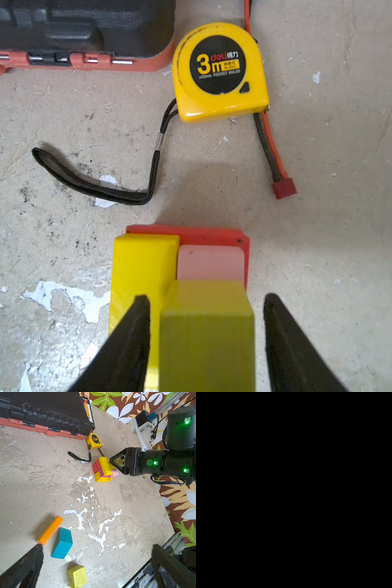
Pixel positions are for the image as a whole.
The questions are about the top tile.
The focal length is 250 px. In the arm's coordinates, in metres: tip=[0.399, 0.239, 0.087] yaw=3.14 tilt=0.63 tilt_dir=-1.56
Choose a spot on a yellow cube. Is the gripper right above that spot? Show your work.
Yellow cube: pixel (206, 331)
Spot straight below the gripper: (203, 310)
Error right in the picture ~ 0.001 m
Error up in the picture ~ 0.000 m
Picture right, in the arm's axes = (cos(yaw), sin(yaw)) = (cos(3.14), sin(3.14)) = (-1.000, 0.002)
Picture up, in the arm's axes = (-sin(yaw), cos(yaw)) = (-0.002, -1.000)
Move = error right * picture right + error up * picture up = 0.001 * (-1.000, 0.002) + 0.000 * (-0.002, -1.000) = (-0.001, 0.000) m
Goal = tip + move = (0.399, 0.239) + (-0.001, 0.000) = (0.398, 0.239) m
Length of the move = sqrt((-0.001)**2 + 0.000**2) = 0.001 m
Lined up (within 0.02 m)? 0.001 < 0.02, so yes
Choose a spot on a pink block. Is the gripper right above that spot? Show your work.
Pink block: pixel (210, 262)
Spot straight below the gripper: (203, 310)
Error right in the picture ~ 0.003 m
Error up in the picture ~ 0.013 m
Picture right, in the arm's axes = (cos(yaw), sin(yaw)) = (cos(3.14), sin(3.14)) = (-1.000, 0.002)
Picture up, in the arm's axes = (-sin(yaw), cos(yaw)) = (-0.002, -1.000)
Move = error right * picture right + error up * picture up = 0.003 * (-1.000, 0.002) + 0.013 * (-0.002, -1.000) = (-0.003, -0.013) m
Goal = tip + move = (0.399, 0.239) + (-0.003, -0.013) = (0.396, 0.226) m
Length of the move = sqrt((-0.003)**2 + (-0.013)**2) = 0.013 m
Lined up (within 0.02 m)? 0.013 < 0.02, so yes
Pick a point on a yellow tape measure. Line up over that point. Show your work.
Yellow tape measure: pixel (220, 72)
Spot straight below the gripper: (203, 310)
Error right in the picture ~ 0.011 m
Error up in the picture ~ 0.113 m
Picture right, in the arm's axes = (cos(yaw), sin(yaw)) = (cos(3.14), sin(3.14)) = (-1.000, 0.002)
Picture up, in the arm's axes = (-sin(yaw), cos(yaw)) = (-0.002, -1.000)
Move = error right * picture right + error up * picture up = 0.011 * (-1.000, 0.002) + 0.113 * (-0.002, -1.000) = (-0.011, -0.113) m
Goal = tip + move = (0.399, 0.239) + (-0.011, -0.113) = (0.388, 0.126) m
Length of the move = sqrt((-0.011)**2 + (-0.113)**2) = 0.114 m
Lined up before moving (within 0.02 m)? 0.114 >= 0.02, so no
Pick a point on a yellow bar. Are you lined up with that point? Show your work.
Yellow bar: pixel (144, 266)
Spot straight below the gripper: (203, 310)
Error right in the picture ~ -0.026 m
Error up in the picture ~ 0.012 m
Picture right, in the arm's axes = (cos(yaw), sin(yaw)) = (cos(3.14), sin(3.14)) = (-1.000, 0.002)
Picture up, in the arm's axes = (-sin(yaw), cos(yaw)) = (-0.002, -1.000)
Move = error right * picture right + error up * picture up = -0.026 * (-1.000, 0.002) + 0.012 * (-0.002, -1.000) = (0.026, -0.012) m
Goal = tip + move = (0.399, 0.239) + (0.026, -0.012) = (0.425, 0.227) m
Length of the move = sqrt(0.026**2 + (-0.012)**2) = 0.029 m
Lined up (within 0.02 m)? 0.029 >= 0.02, so no
